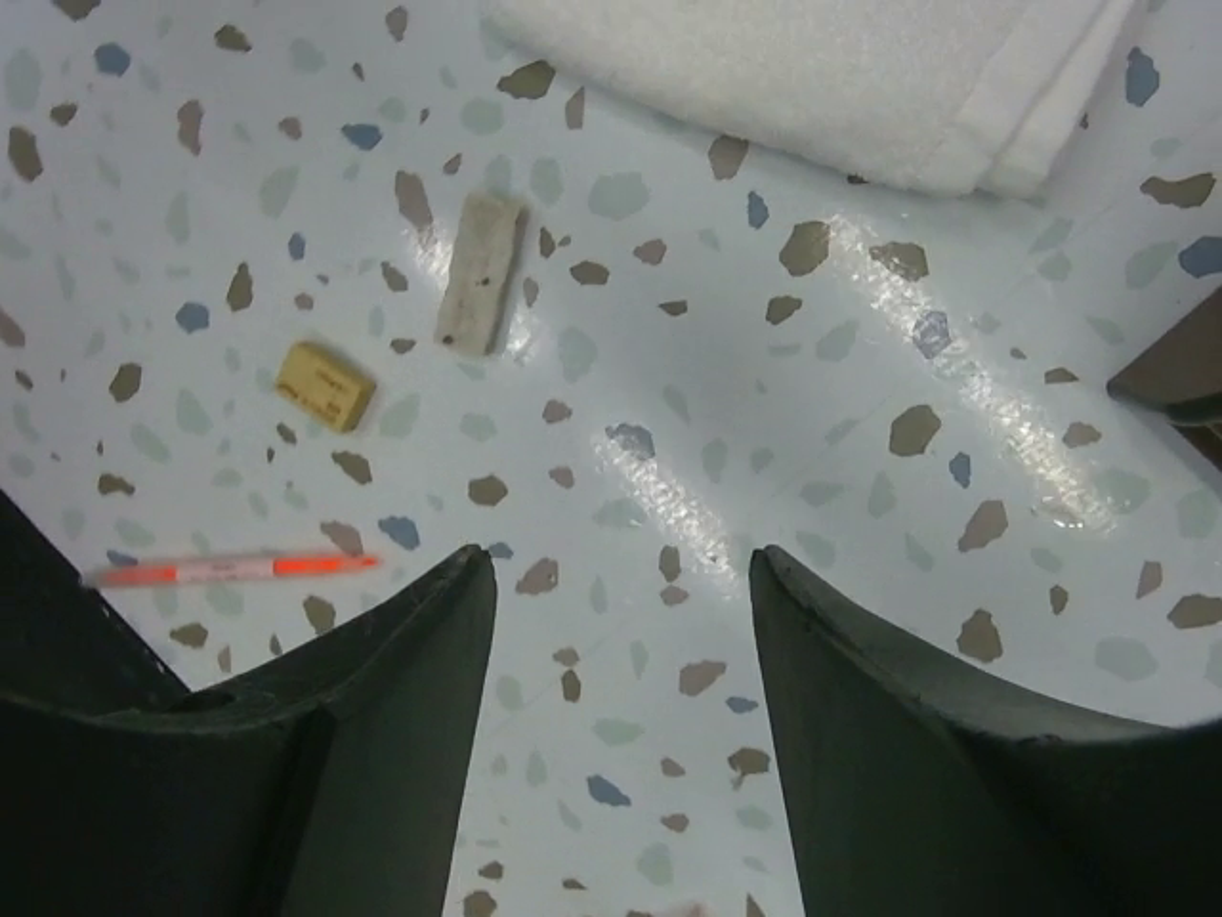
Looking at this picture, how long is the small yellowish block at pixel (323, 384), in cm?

Along its longest axis, the small yellowish block at pixel (323, 384) measures 3.6 centimetres.

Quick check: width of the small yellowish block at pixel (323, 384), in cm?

A gripper closing on the small yellowish block at pixel (323, 384) needs an opening of about 2.5 centimetres.

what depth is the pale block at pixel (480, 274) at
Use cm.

The z-distance from the camera to the pale block at pixel (480, 274) is 26.2 centimetres.

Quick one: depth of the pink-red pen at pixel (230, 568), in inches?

The range from the camera to the pink-red pen at pixel (230, 568) is 12.6 inches.

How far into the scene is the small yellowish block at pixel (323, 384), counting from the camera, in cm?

The depth of the small yellowish block at pixel (323, 384) is 28.2 centimetres.

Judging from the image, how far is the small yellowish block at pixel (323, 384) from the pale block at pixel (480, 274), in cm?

The direct distance between the small yellowish block at pixel (323, 384) and the pale block at pixel (480, 274) works out to 7.6 centimetres.

